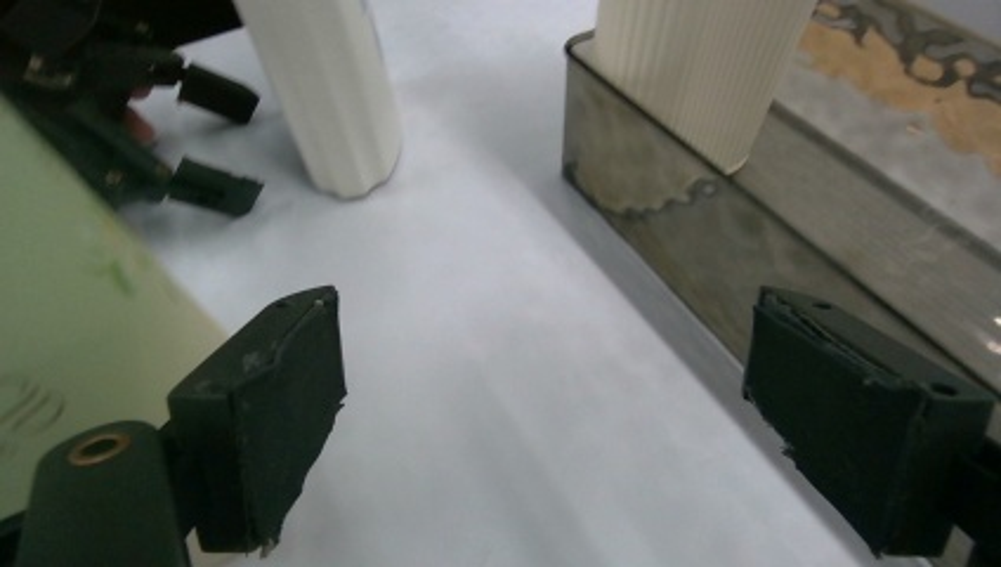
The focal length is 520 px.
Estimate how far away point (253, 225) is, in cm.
27.5
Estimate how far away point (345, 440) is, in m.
0.207
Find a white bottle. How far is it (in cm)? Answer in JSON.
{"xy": [315, 38], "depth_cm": 21.3}
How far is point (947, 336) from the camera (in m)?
0.221
